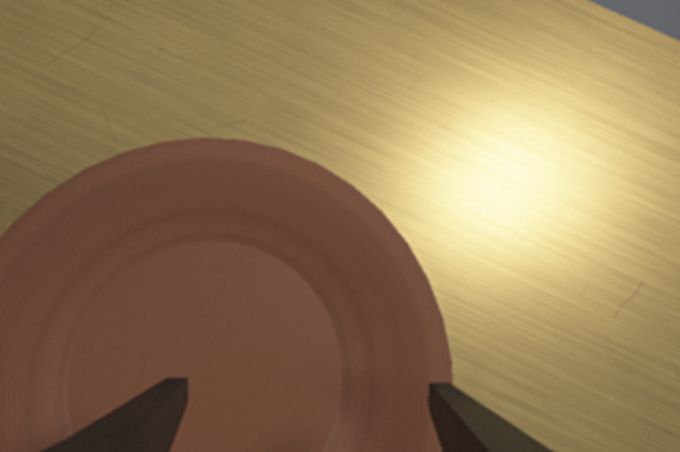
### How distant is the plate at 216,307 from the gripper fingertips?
5.8 cm

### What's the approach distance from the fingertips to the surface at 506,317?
5.9 cm

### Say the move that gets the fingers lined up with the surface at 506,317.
7.8 cm right / 0.2 cm up

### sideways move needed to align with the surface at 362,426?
1.9 cm right

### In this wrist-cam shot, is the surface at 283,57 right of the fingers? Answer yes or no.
No

